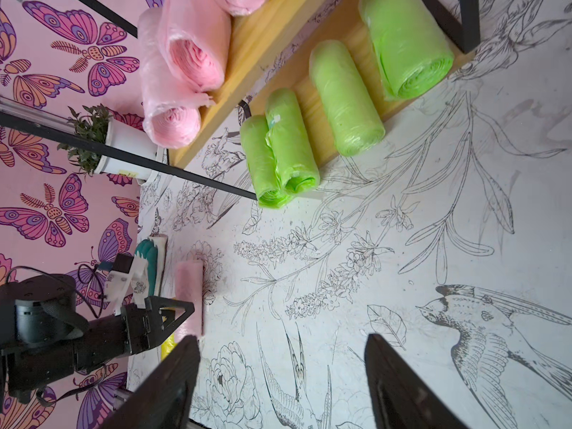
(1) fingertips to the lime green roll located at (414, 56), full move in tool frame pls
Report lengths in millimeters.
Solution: 127 right, 108 up, 208 forward
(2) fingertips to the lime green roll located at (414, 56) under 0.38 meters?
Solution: Yep.
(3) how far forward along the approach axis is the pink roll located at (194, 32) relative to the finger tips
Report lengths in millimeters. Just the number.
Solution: 142
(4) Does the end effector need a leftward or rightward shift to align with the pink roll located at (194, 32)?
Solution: left
